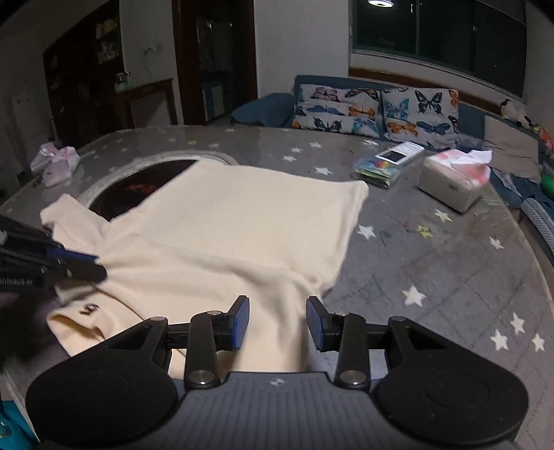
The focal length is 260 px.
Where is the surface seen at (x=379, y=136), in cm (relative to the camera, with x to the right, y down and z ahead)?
(69.5, -69.5, 154.9)

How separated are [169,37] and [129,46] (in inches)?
23.47

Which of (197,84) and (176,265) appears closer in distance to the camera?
(176,265)

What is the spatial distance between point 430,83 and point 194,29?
7.887ft

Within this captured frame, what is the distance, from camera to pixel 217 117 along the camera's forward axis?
324.8 centimetres

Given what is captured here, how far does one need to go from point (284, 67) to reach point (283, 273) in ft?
7.169

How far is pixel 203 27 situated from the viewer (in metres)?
2.708

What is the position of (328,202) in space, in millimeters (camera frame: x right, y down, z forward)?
(62, -44, 305)

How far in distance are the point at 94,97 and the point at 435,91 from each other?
155.21 inches

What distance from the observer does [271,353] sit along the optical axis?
147 millimetres

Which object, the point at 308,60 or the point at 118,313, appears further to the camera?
the point at 308,60

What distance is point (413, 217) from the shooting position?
0.958 ft

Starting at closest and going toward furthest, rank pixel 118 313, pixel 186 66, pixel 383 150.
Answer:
pixel 118 313 → pixel 383 150 → pixel 186 66

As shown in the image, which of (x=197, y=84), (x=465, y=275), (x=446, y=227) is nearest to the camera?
(x=465, y=275)

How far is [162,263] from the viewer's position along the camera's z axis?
0.223 m

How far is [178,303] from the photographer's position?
19.2 cm

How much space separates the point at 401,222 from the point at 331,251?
0.113m

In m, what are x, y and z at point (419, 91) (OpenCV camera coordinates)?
(1.030, -1.066, 1.422)

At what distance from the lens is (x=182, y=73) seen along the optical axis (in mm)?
2073

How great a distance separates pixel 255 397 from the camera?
0.161 feet

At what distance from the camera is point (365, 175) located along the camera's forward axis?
0.360 meters

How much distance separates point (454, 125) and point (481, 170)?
1676 mm
